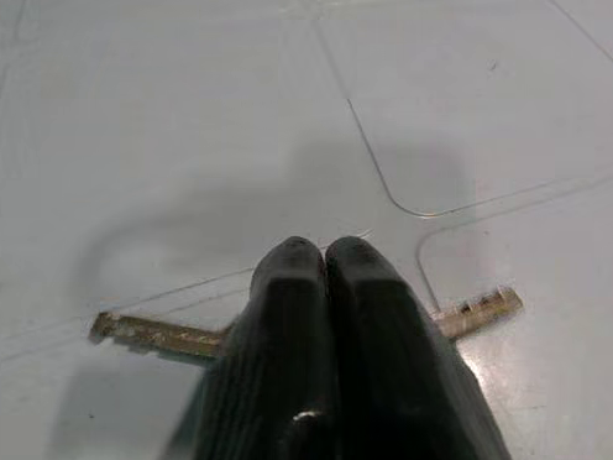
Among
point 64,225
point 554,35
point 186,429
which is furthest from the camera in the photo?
point 554,35

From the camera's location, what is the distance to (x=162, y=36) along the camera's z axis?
17.9 cm

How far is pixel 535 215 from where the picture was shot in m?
0.139

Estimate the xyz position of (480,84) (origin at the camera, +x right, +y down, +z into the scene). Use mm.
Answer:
(60, -50, 177)

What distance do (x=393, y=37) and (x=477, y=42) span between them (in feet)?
0.107

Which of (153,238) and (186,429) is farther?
(153,238)

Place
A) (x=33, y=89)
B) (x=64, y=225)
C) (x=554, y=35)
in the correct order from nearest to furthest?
(x=64, y=225), (x=33, y=89), (x=554, y=35)

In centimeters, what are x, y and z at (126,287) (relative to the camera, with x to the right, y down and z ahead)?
(-4.1, 1.3, 11.2)

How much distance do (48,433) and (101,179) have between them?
0.067 m

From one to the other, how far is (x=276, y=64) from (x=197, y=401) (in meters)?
0.120

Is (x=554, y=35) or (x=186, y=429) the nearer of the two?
(x=186, y=429)

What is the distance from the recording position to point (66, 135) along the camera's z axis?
14.2 centimetres

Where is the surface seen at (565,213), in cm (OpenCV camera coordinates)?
(7.1, -0.5, 14.1)

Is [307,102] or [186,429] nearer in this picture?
[186,429]

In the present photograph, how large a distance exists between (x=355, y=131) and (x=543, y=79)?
0.257 feet

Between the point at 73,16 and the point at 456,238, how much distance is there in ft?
0.521

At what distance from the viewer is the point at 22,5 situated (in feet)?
0.605

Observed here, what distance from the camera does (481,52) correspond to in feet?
0.626

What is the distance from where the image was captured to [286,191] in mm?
136

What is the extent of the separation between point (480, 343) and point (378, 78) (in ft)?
0.327

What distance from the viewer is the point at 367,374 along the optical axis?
6.3 centimetres

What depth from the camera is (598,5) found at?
8.78 inches

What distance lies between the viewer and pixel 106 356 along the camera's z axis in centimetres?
10.2
